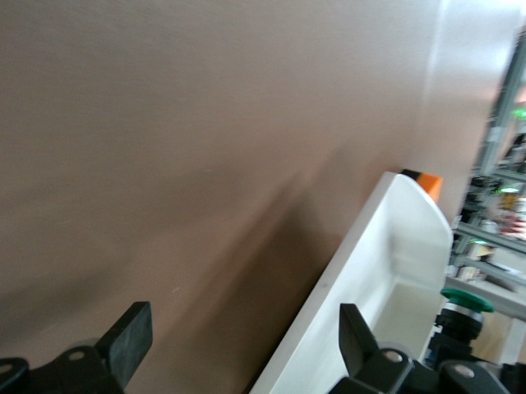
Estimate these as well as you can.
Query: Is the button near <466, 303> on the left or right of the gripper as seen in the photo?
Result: Right.
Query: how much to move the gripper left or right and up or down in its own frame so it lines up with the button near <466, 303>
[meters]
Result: Right by 0.242 m, down by 0.074 m.
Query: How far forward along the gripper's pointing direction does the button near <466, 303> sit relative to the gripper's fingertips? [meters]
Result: 0.194 m.
